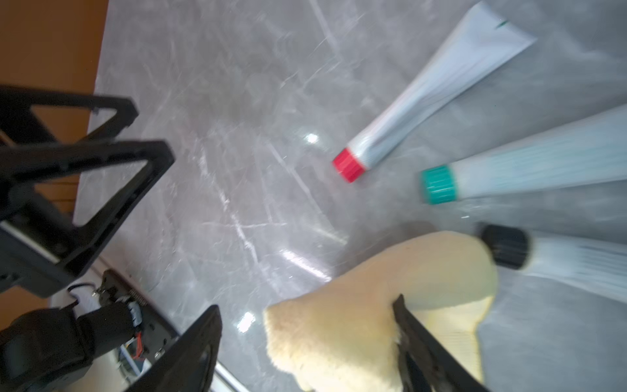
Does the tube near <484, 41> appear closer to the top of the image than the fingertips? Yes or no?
yes
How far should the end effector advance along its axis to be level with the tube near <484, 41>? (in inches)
5.8 in
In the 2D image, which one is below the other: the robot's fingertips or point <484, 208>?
the robot's fingertips
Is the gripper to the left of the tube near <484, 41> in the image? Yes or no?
yes
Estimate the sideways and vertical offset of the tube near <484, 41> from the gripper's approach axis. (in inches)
5.6 in right and 4.3 in up
